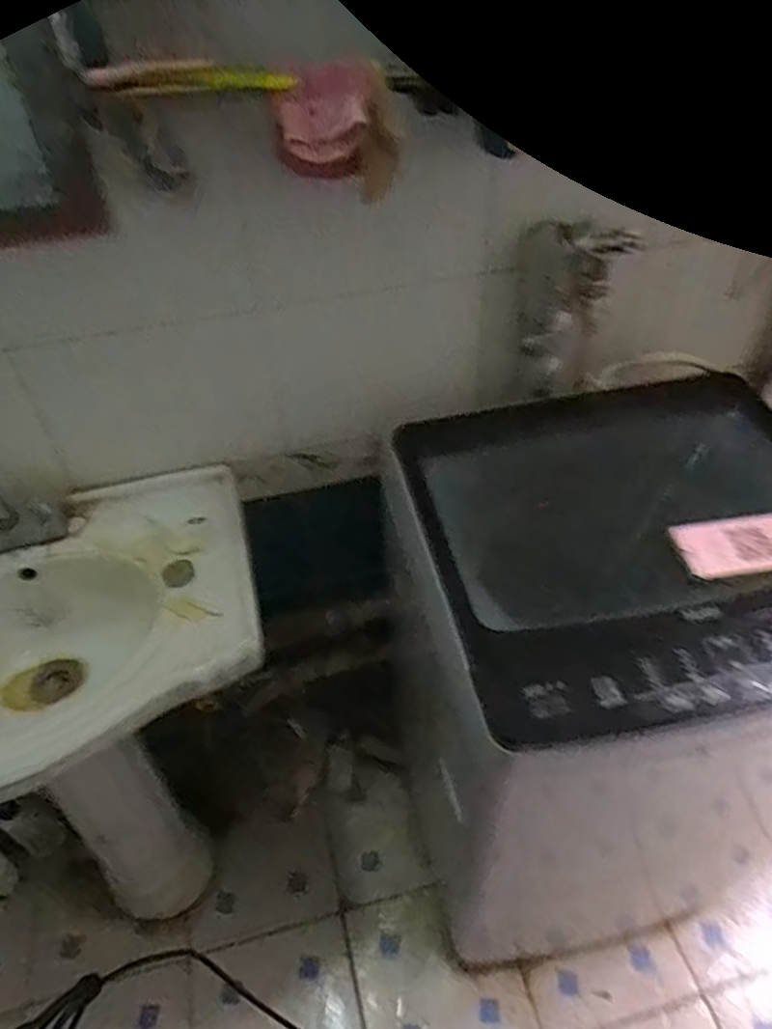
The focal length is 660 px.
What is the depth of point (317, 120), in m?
0.647
